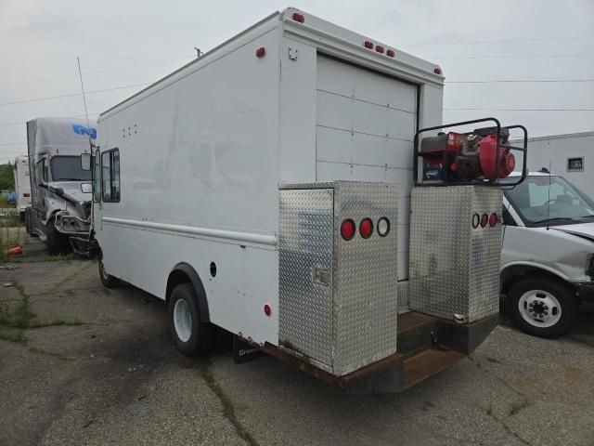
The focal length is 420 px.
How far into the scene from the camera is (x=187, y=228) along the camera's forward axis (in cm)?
416

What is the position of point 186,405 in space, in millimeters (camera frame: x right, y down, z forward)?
(-912, 1500, 3424)

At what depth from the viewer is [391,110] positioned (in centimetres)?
390

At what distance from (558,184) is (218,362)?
5230 mm

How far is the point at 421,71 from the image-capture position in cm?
405

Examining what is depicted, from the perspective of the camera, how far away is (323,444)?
290 centimetres

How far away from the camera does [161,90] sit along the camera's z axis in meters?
4.57

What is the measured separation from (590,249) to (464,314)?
2.12 meters

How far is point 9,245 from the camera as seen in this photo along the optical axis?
12.4m

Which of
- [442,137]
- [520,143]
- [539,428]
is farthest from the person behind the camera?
[520,143]

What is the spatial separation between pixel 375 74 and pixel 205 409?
321 cm

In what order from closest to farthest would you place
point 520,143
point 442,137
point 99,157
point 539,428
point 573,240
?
point 539,428 < point 442,137 < point 573,240 < point 99,157 < point 520,143

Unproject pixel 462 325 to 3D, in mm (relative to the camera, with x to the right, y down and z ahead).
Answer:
(1412, 874, 3549)

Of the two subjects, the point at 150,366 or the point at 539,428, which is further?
the point at 150,366

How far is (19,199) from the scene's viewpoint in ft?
69.5

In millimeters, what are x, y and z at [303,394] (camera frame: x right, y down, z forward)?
(60, 1478, 3594)

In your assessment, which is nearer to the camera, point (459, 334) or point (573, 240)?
point (459, 334)

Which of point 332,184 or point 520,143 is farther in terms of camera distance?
point 520,143

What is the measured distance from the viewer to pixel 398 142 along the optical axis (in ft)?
13.1

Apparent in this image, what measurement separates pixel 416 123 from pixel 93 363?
4078 mm

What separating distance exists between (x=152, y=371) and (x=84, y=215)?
765 centimetres

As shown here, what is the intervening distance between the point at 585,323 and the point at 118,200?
6.63 meters

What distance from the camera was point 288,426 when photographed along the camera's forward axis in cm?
312
